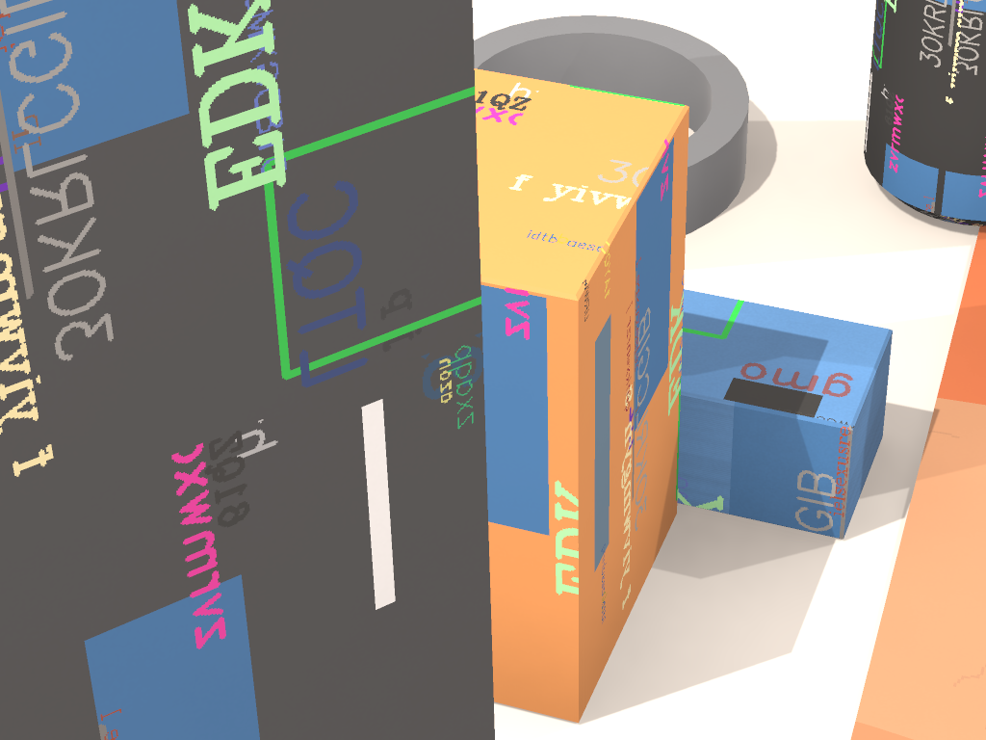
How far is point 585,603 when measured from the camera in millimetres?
567

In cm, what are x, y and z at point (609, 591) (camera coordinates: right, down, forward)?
(2.7, 5.2, 58.6)

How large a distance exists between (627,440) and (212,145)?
245 mm

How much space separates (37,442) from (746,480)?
1.007ft

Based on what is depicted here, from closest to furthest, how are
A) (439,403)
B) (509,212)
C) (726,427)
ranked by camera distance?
1. (439,403)
2. (509,212)
3. (726,427)

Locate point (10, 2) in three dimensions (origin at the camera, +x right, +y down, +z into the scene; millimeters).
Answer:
(-61, -46, 314)

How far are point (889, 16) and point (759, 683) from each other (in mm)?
218

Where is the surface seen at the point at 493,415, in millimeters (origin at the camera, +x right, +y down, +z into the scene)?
(0, 10, 536)

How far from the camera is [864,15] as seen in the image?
0.840m

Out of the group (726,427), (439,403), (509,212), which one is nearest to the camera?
(439,403)

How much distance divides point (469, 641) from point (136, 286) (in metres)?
0.109

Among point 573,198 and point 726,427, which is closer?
point 573,198

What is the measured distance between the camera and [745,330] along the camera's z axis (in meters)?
0.642

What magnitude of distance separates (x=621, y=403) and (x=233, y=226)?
220mm

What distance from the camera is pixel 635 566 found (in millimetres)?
608

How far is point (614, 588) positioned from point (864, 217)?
0.201m

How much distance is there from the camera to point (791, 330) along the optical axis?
25.25 inches

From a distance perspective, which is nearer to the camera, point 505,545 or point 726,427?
point 505,545

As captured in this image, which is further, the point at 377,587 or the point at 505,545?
the point at 505,545

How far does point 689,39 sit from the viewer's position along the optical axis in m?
0.783

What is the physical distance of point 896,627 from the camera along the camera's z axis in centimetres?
60.5

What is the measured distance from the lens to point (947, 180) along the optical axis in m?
0.725

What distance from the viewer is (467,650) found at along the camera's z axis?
0.430 m
